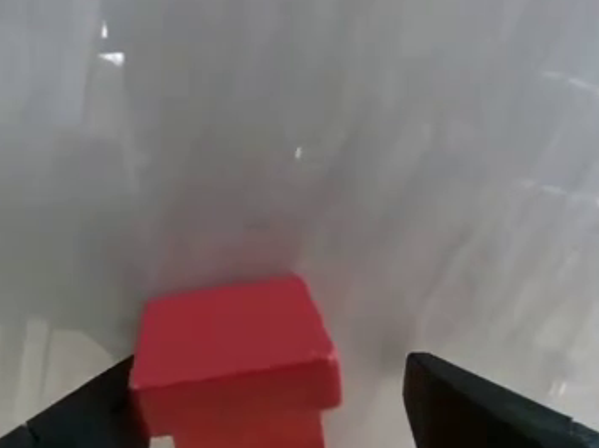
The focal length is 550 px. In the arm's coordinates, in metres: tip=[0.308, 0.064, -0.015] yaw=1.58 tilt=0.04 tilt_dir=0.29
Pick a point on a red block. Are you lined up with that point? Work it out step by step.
Red block: pixel (235, 348)
Going straight down, the gripper lands at: (291, 382)
Gap right in the image: about -0.011 m
Gap up in the image: about 0.020 m
Image right, in the arm's axes = (cos(yaw), sin(yaw)) = (cos(1.58), sin(1.58)) = (-0.009, 1.000)
Image up, in the arm's axes = (-sin(yaw), cos(yaw)) = (-1.000, -0.009)
Move = gap right * image right + gap up * image up = -0.011 * (-0.009, 1.000) + 0.020 * (-1.000, -0.009) = (-0.020, -0.011) m
New position = tip + move = (0.308, 0.064) + (-0.020, -0.011) = (0.288, 0.053) m
Length of the move = sqrt((-0.020)^2 + (-0.011)^2) = 0.023 m
Lined up (within 0.02 m)? 0.023 >= 0.02, so no
